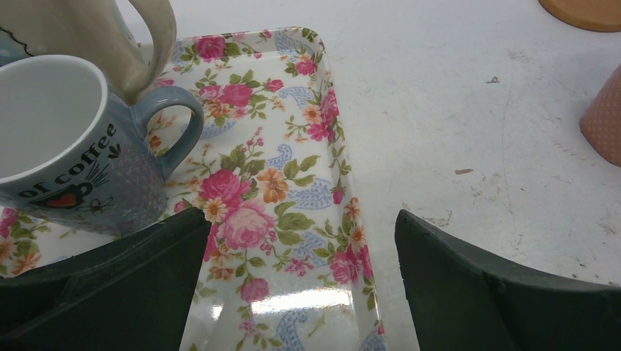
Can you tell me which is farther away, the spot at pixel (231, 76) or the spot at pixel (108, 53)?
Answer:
The spot at pixel (231, 76).
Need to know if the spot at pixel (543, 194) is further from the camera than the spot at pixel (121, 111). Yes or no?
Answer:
Yes.
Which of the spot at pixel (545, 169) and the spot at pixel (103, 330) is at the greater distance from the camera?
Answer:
The spot at pixel (545, 169).
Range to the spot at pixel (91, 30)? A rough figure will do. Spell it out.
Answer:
Sixteen centimetres.
